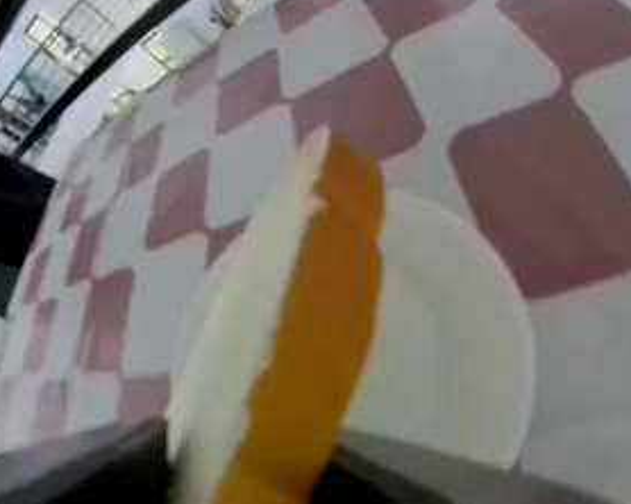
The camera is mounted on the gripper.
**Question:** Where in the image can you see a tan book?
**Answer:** I can't see the tan book here.

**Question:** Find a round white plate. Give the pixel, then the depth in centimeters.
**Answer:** (461, 341), 12.0 centimetres

